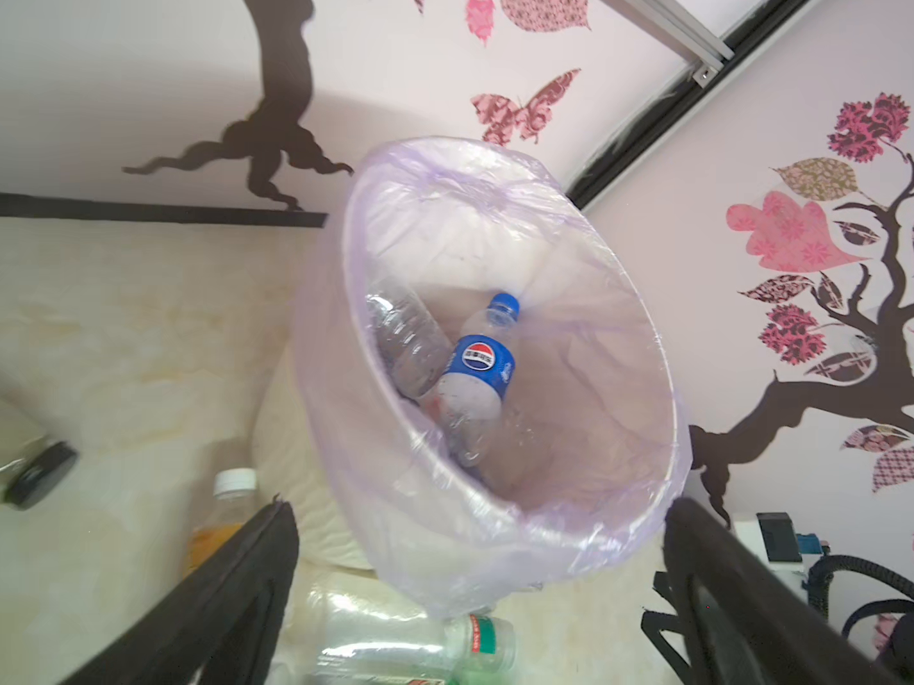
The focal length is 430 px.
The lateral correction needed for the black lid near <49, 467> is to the left.
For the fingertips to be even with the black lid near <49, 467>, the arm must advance 150 millimetres.
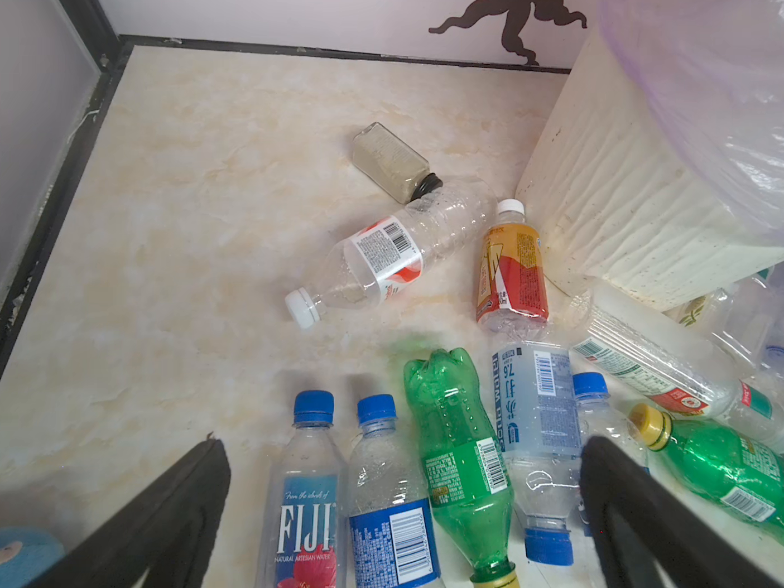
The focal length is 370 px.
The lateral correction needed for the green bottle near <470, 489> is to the right.
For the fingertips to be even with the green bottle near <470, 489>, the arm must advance 96 millimetres.
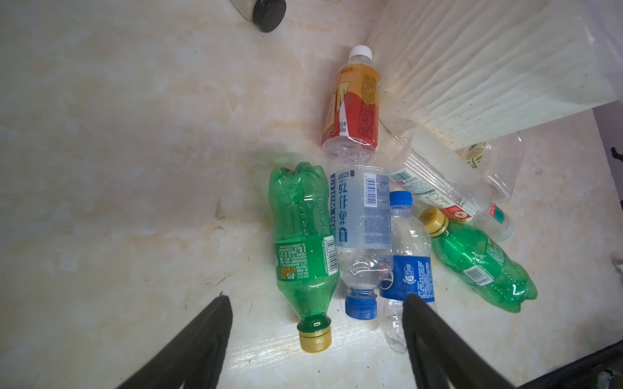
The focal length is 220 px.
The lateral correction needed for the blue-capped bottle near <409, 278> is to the right.
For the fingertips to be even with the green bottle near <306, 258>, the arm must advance 76 millimetres.
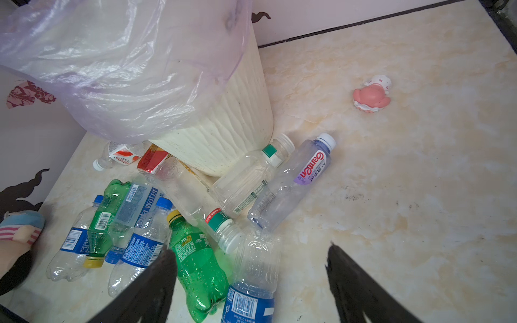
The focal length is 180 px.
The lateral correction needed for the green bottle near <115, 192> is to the left.
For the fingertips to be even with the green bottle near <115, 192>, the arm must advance 260 millimetres.
